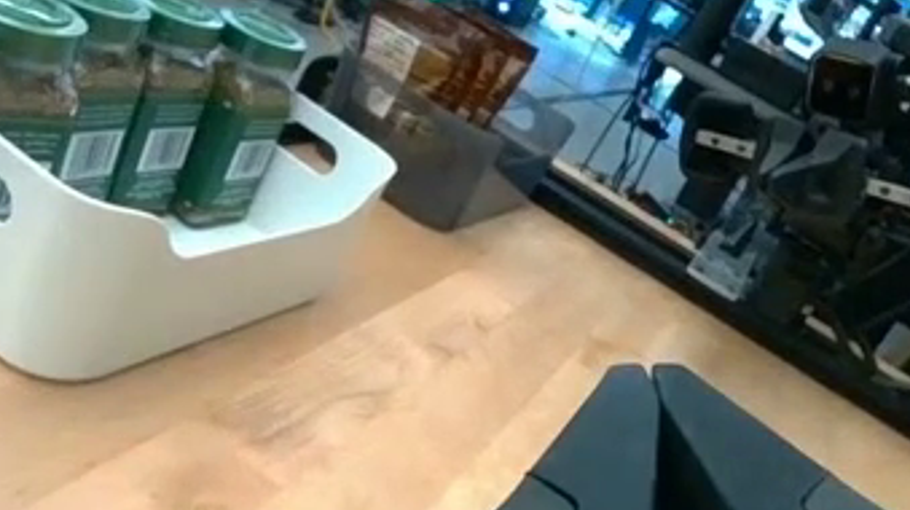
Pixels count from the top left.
Should someone behind the camera, looking the same way, grab the white tray seen at x=84, y=283 with their left or right hand if they want to reach across their body? Answer: right
Moving the jar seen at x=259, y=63 which way, right or left, would make it more off-centre in the picture? Answer: left
